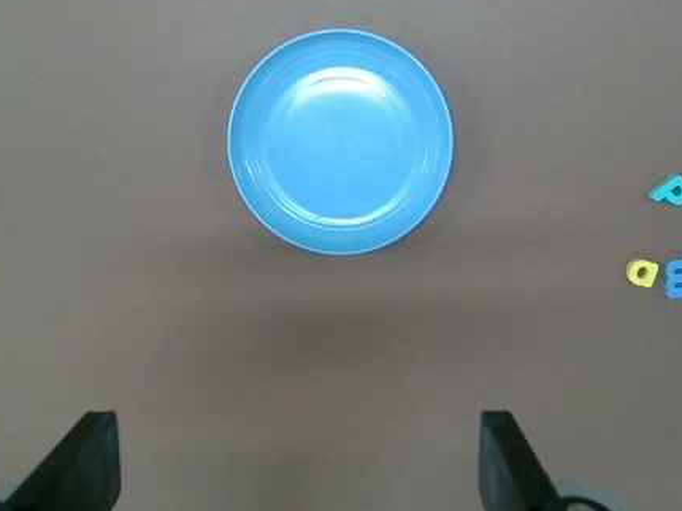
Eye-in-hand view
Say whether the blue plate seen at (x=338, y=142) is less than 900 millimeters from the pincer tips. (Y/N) Y
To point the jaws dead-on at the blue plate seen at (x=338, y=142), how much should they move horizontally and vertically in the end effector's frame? 9 millimeters to the right; 73 millimeters up
